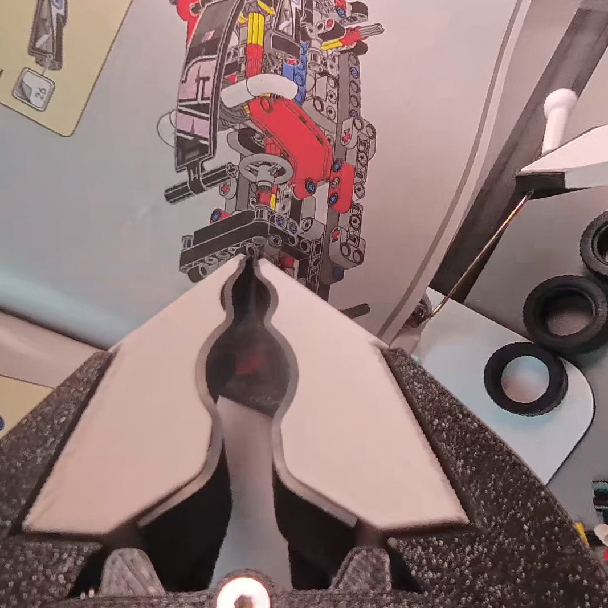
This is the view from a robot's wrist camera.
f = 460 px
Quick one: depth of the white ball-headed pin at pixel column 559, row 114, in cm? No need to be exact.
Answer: About 22 centimeters from the camera.
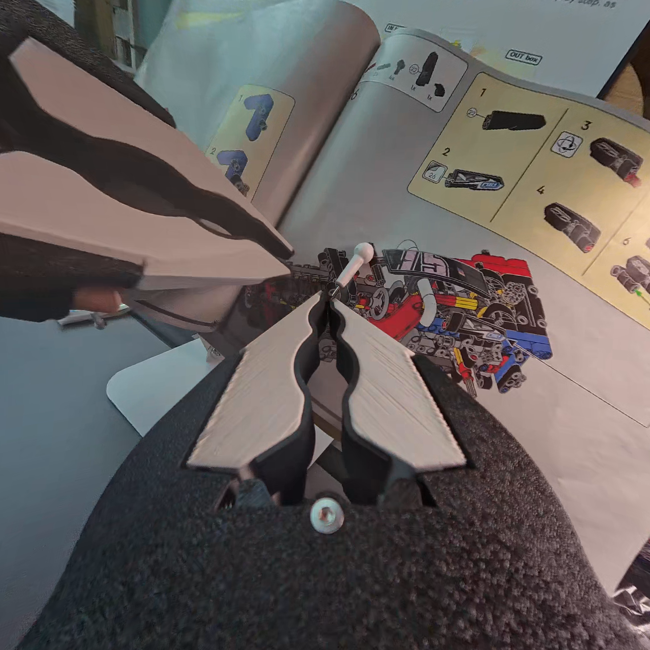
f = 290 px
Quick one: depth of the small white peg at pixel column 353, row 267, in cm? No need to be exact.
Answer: About 15 centimeters from the camera.
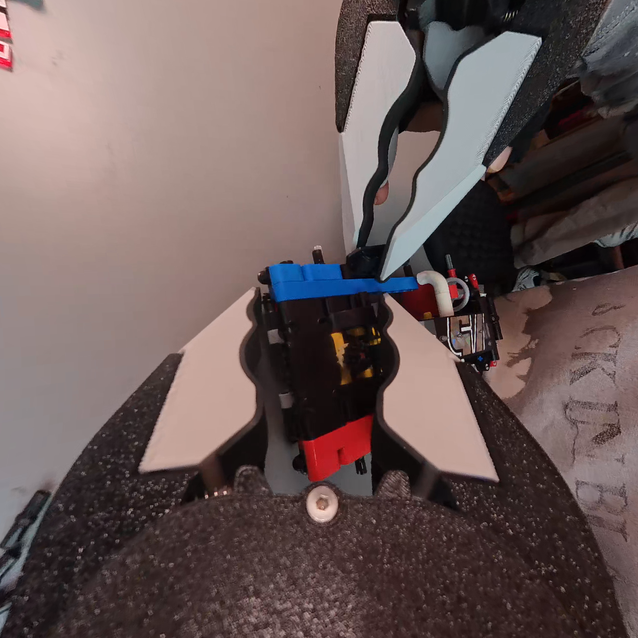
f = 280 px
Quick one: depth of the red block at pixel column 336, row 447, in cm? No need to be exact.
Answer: About 12 centimeters from the camera.
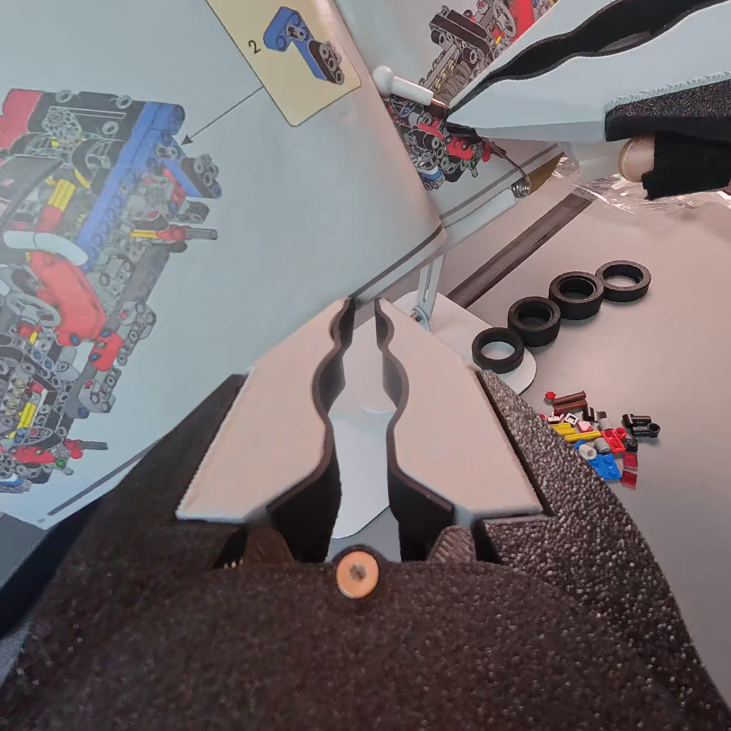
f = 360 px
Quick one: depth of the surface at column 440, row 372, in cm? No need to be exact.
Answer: About 10 centimeters from the camera.
